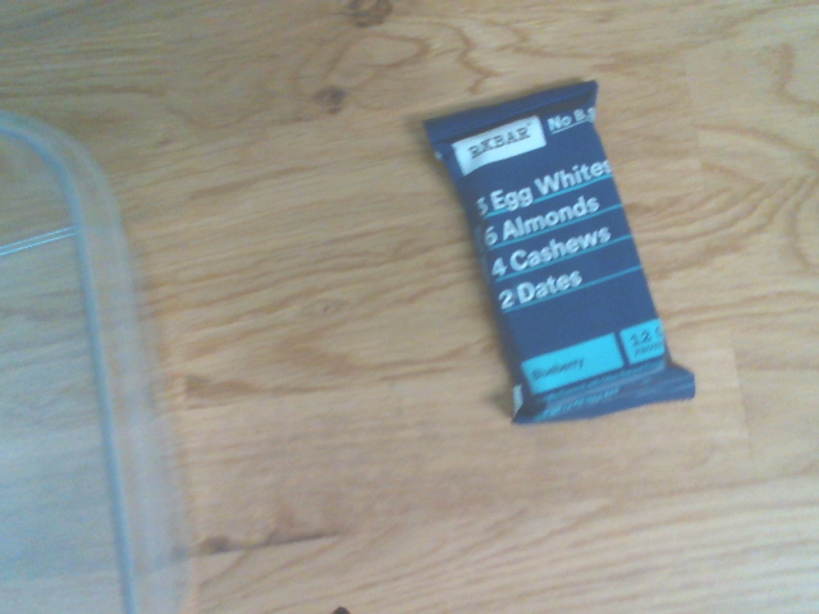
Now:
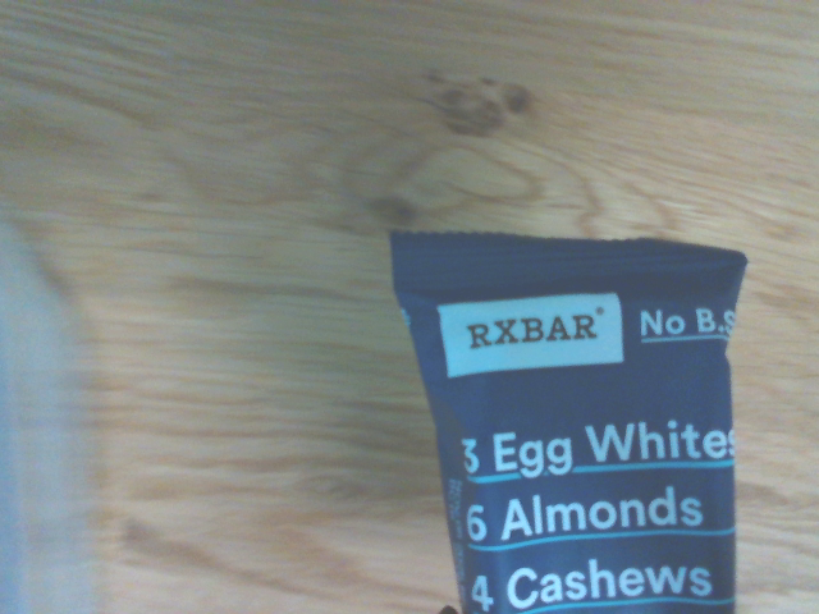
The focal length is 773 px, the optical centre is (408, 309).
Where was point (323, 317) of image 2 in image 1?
[293, 188]
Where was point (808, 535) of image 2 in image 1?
[679, 222]
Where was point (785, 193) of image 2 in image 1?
out of view
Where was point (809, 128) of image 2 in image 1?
out of view
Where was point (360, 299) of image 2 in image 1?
[314, 167]
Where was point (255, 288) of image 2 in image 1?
[241, 183]
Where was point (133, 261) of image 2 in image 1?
[155, 192]
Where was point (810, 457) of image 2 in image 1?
[663, 168]
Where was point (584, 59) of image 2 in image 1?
out of view
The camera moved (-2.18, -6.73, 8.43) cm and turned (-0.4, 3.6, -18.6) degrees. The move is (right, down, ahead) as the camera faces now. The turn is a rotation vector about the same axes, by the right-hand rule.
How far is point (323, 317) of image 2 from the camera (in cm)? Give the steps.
Match in image 1: (293, 188)
Lens distortion: small
Without the rotation = (293, 188) rotated by (0.4, -3.6, 18.6) degrees = (290, 143)
Disparity in y = 143 − 317 = -174 px
Pixels from centre = 143 − 309 = -166 px
Depth = (focal length × move down − pixels from centre × move ahead) / disparity = (773 × (-6.73) − (-166) × 8.43) / (-174) = (-5202.29 − (-1399.38)) / (-174) = -3802.91 / (-174) = 21.9 cm
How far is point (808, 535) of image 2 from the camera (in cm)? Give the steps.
Match in image 1: (679, 222)
Lens distortion: small
Without the rotation = (679, 222) rotated by (0.4, -3.6, 18.6) degrees = (641, 300)
Disparity in y = 300 − 535 = -235 px
Pixels from centre = 300 − 309 = -9 px
Depth = (focal length × move down − pixels from centre × move ahead) / disparity = (773 × (-6.73) − (-9) × 8.43) / (-235) = (-5202.29 − (-75.87)) / (-235) = -5126.42 / (-235) = 21.8 cm
